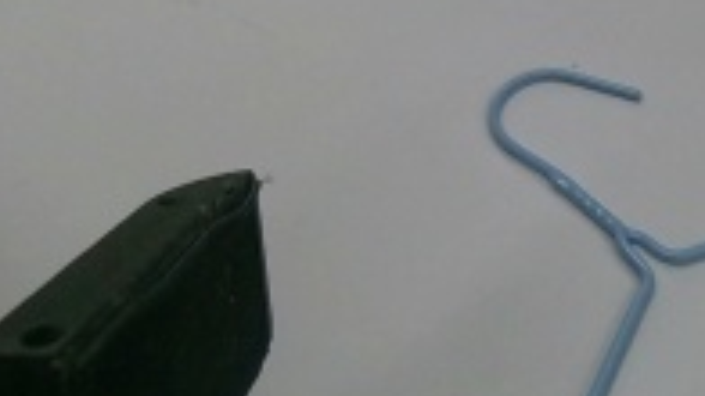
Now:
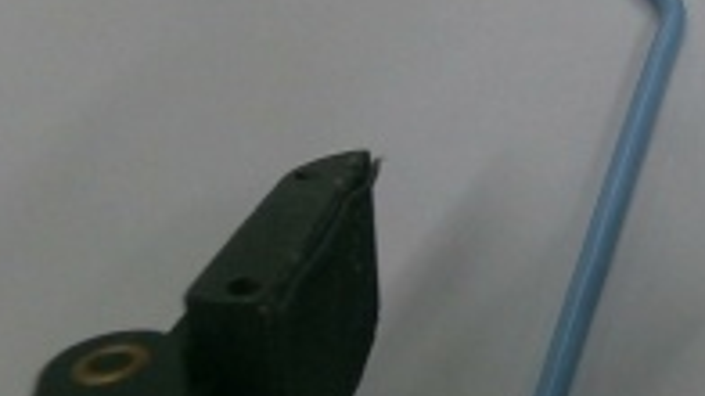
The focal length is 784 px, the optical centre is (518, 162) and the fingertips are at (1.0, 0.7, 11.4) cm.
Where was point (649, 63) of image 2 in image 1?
[631, 306]
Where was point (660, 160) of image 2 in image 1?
[632, 359]
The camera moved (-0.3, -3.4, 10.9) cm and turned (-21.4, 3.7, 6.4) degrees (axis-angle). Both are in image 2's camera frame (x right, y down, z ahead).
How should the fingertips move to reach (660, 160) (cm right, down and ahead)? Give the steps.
Match in image 1: (632, 359)
Lens distortion: small
Corrected for the turn = (632, 359) rotated by (21.4, -3.7, -6.4) degrees = (583, 51)
Disparity in y = 51 - 160 = -109 px
Pixels from centre = 51 - 162 = -111 px
Depth = (focal length * move down - pixels from centre * move ahead) / disparity = (784 * (-3.4) - (-111) * 10.9) / (-109) = (-2665.6 - (-1209.9)) / (-109) = -1455.7 / (-109) = 13.4 cm
Right of the camera = (x - centre x) * depth / focal length = (660 - 518) * 13.4 / 784 = 2.4 cm
Down from the camera = (y - centre y) * depth / focal length = (160 - 162) * 13.4 / 784 = 0.0 cm
From the fingertips = (right, down, depth) - fingertips = (2.4, 0.0, 13.4) - (1.0, 0.7, 11.4) = (1.4, -0.7, 2.0) cm
Is that point where the fingertips would close? no
